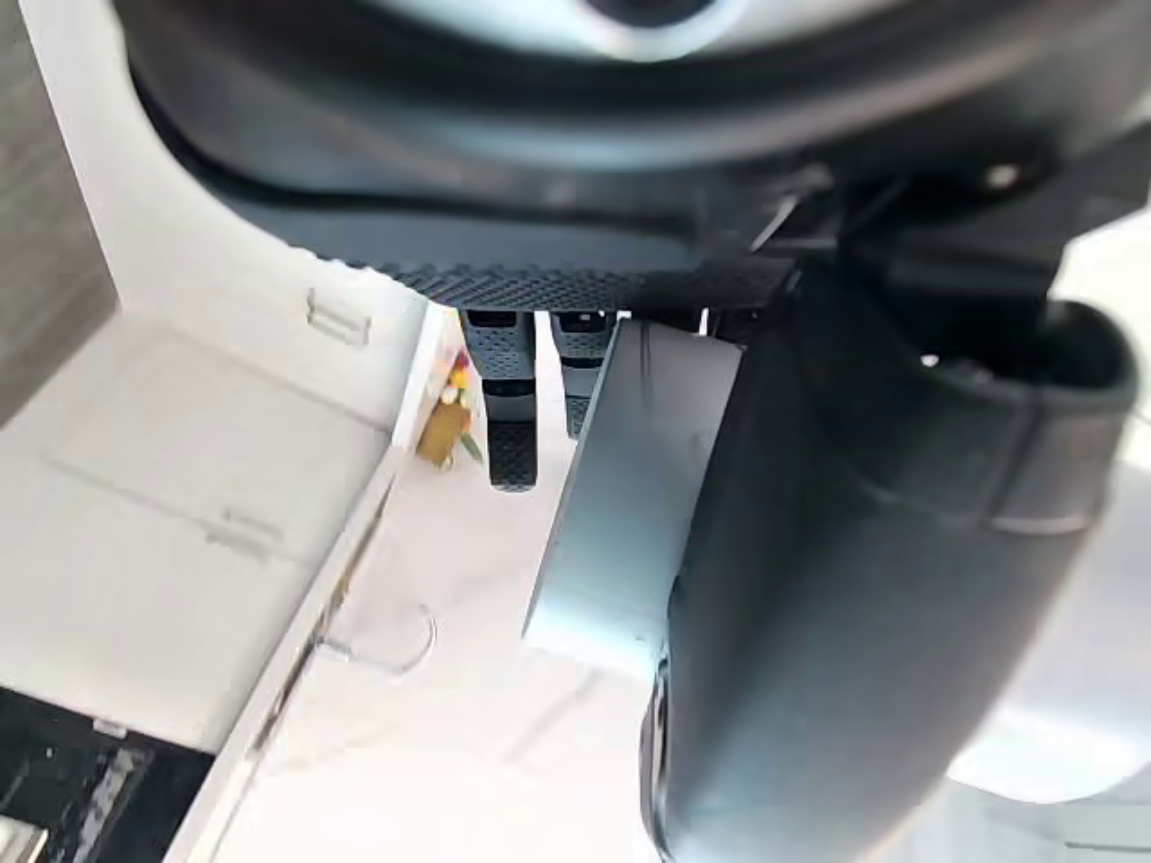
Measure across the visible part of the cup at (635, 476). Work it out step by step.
Real span: about 6.1 cm
Edges: (585, 663), (676, 330)
Apparent span = sqrt((676 - 585)^2 + (663 - 330)^2) = 345 px
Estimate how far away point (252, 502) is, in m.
1.216
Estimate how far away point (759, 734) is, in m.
0.061
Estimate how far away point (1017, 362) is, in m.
0.050
